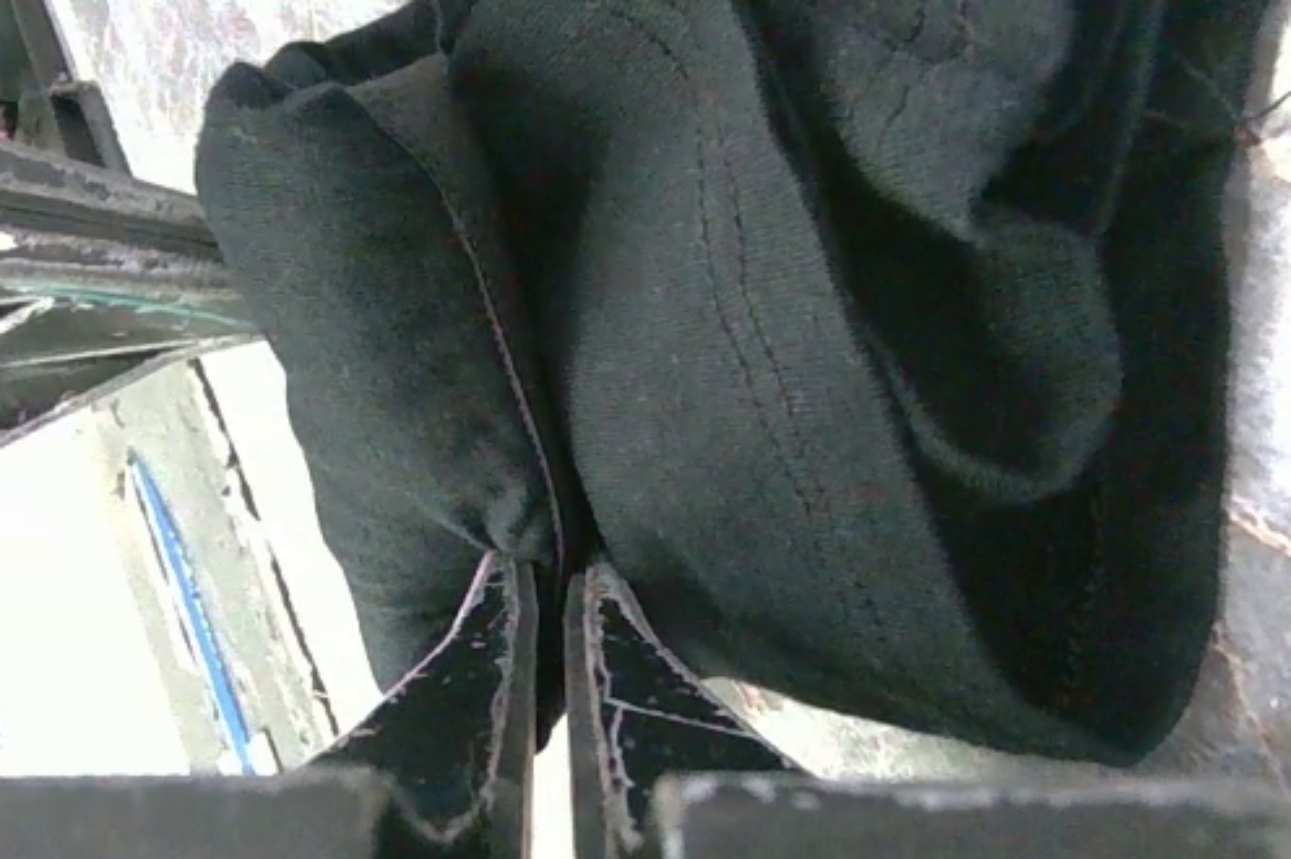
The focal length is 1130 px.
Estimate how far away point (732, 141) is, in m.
0.106
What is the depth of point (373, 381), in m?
0.131
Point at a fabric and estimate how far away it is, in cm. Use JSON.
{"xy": [823, 87], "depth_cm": 10.2}
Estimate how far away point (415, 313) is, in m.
0.128
